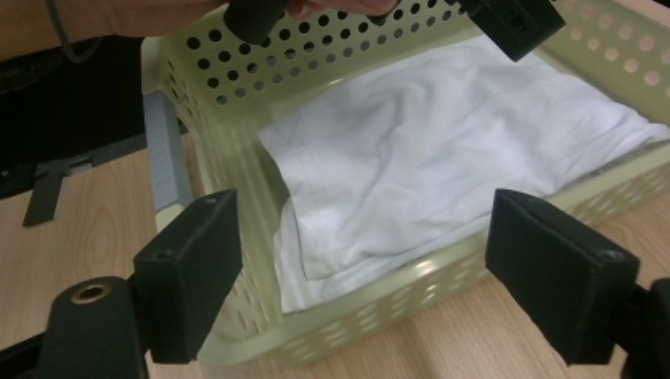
deeper object, the spot at pixel column 134, row 232 vs the spot at pixel column 437, row 354 - the spot at pixel column 134, row 232
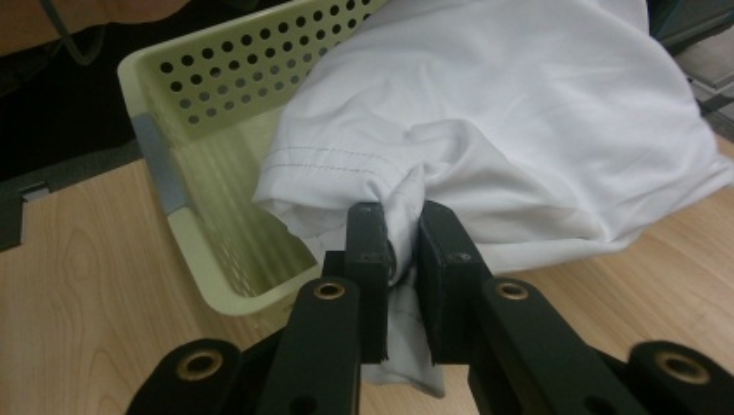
deeper object, the spot at pixel column 47, row 272 vs the spot at pixel column 489, row 23 - the spot at pixel column 47, row 272
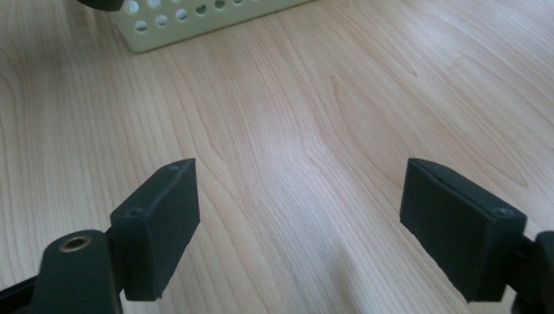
deeper object, the spot at pixel column 295, row 173 vs the spot at pixel column 192, row 102 - the spot at pixel column 192, row 102
